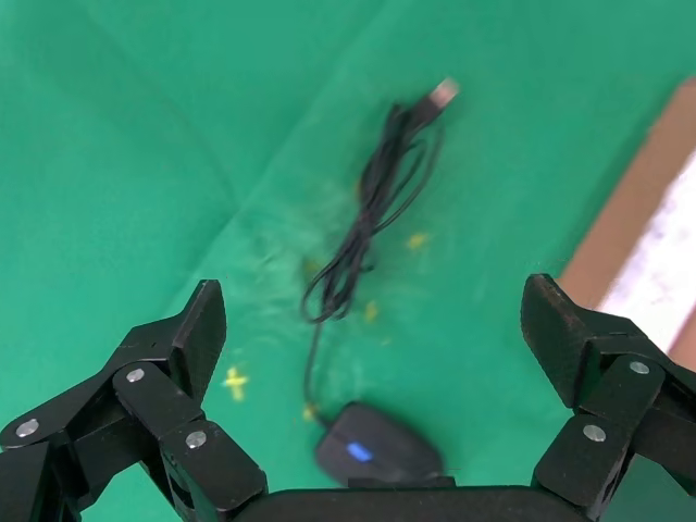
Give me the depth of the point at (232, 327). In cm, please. 29.2 centimeters.
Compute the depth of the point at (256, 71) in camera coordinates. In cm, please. 26.8 centimeters.
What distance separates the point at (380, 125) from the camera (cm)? 30.3 centimeters.
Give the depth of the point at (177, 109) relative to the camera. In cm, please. 25.6 centimeters.
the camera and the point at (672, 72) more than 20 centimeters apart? Yes.
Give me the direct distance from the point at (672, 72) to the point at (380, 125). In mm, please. 272 millimeters.
